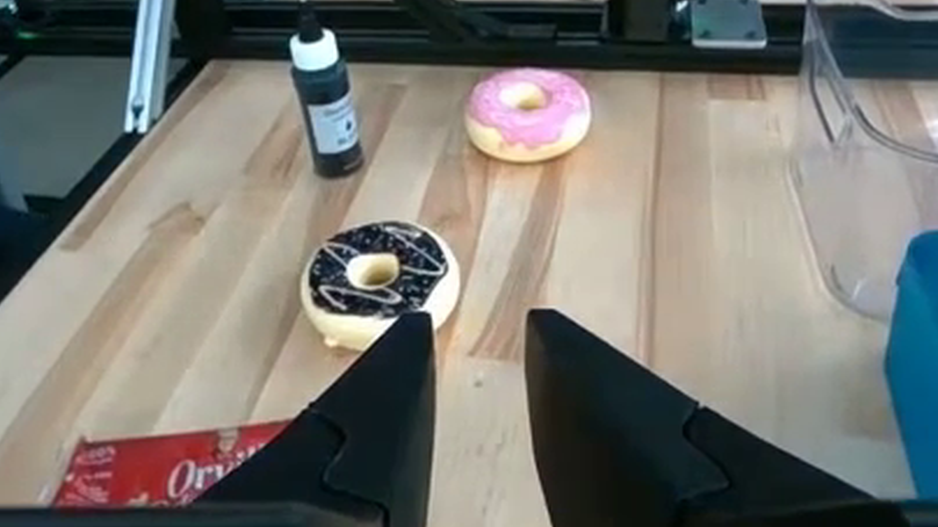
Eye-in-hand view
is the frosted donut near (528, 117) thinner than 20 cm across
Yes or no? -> yes
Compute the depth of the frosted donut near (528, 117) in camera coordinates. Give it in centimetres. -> 48.8 cm
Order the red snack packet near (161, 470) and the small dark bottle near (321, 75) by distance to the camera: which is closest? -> the red snack packet
